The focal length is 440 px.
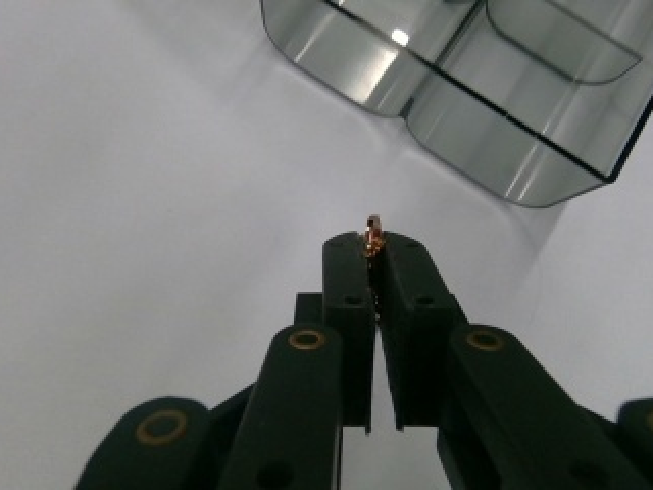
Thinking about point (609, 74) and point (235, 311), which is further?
point (609, 74)

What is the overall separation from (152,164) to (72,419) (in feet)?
0.293

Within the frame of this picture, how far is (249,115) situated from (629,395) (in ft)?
0.562

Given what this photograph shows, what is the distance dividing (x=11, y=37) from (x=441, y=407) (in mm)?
190

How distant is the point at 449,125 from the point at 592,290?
84 millimetres

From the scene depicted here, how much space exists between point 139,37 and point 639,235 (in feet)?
0.667

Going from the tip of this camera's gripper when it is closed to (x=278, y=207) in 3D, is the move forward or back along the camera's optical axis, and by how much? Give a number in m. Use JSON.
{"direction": "forward", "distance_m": 0.045}

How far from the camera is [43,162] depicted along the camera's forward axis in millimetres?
154

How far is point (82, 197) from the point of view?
0.154 metres

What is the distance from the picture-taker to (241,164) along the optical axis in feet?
0.524

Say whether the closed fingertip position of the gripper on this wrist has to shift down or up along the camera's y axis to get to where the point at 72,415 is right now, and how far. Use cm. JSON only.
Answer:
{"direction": "down", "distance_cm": 4.8}

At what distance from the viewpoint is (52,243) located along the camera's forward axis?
0.150 meters

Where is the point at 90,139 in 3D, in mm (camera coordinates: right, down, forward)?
(-84, -37, 157)

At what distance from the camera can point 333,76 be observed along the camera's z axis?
0.161m

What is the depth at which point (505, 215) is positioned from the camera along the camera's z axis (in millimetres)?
165

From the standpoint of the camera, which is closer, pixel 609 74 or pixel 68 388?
pixel 68 388

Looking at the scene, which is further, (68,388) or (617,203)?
(617,203)

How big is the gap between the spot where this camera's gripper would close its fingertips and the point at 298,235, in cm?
4.9

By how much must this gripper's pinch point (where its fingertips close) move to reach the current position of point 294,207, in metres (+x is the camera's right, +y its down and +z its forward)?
(-0.021, -0.021, 0.045)

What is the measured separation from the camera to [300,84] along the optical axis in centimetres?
16.6

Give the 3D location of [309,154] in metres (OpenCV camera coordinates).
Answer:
(-0.006, -0.033, 0.162)

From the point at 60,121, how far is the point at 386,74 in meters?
0.116

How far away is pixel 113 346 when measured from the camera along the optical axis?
0.483 ft

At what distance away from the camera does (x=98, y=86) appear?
0.160 meters

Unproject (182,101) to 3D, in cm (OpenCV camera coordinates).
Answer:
(-5.3, -5.3, 16.1)
